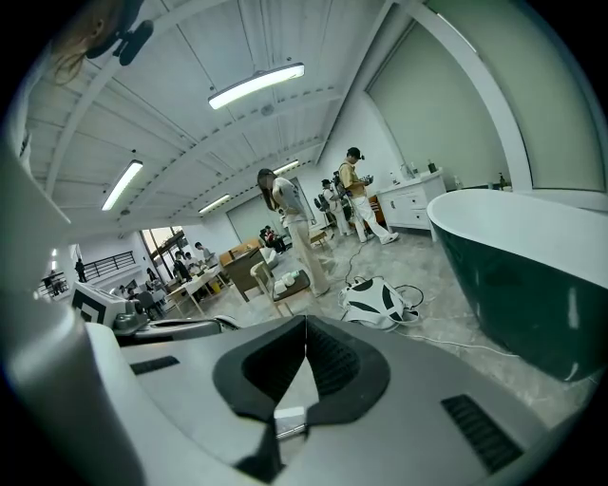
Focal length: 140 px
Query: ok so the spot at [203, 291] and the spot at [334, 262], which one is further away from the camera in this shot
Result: the spot at [203, 291]
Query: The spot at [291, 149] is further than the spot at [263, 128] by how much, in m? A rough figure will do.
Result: 1.4 metres
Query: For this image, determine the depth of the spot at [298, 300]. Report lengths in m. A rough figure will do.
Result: 1.7 metres
